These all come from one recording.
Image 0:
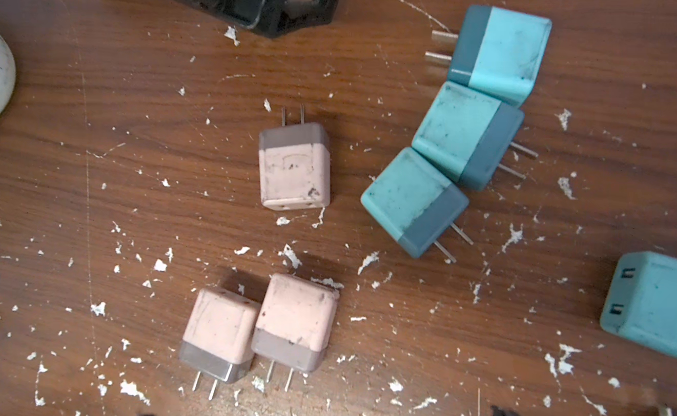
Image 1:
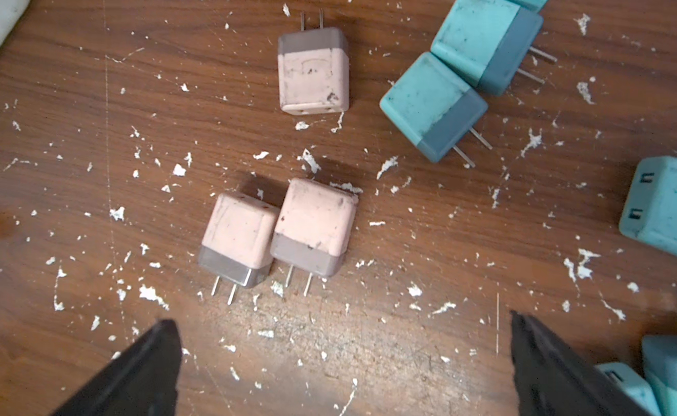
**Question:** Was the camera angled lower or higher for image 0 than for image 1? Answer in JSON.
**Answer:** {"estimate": "higher"}

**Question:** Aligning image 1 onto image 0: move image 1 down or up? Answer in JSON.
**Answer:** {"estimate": "down"}

